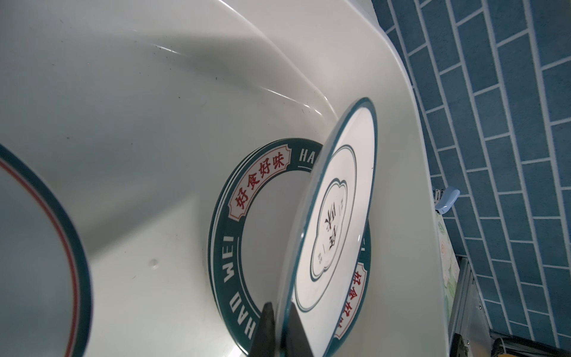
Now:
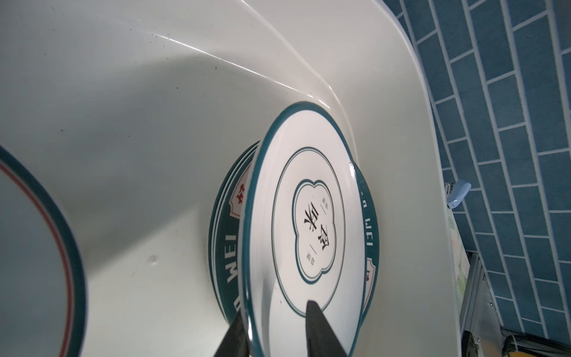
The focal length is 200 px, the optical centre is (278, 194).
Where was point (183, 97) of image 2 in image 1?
[184, 106]
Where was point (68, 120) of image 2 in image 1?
[74, 128]
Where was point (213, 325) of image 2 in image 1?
[210, 327]
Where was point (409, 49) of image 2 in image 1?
[398, 64]
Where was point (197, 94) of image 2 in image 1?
[197, 103]
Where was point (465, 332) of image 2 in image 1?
[455, 335]
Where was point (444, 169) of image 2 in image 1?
[434, 176]
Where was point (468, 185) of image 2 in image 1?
[457, 191]
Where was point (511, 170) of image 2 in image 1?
[497, 177]
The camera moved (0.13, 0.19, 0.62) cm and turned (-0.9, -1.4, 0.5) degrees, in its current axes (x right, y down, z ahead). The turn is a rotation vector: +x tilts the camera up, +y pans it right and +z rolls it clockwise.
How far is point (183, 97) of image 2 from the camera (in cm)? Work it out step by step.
In image 1: (184, 106)
Lens distortion: small
Corrected for the turn = (184, 106) rotated by (0.9, 1.4, -0.5) degrees = (188, 104)
Shift in y = 104 - 97 = 7 px, too small to triangulate
Depth ≈ 14.3 cm
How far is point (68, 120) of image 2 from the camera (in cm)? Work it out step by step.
In image 1: (74, 128)
Lens distortion: small
Corrected for the turn = (74, 128) rotated by (0.9, 1.4, -0.5) degrees = (82, 128)
Shift in x = 82 - 68 = 14 px
Pixels from centre = 82 - 278 = -196 px
Depth = (focal length * move right - pixels from centre * move ahead) / shift = (200 * 0.13 - (-196) * 0.62) / 14 = (26 - (-121.52)) / 14 = 147.52 / 14 = 10.5 cm
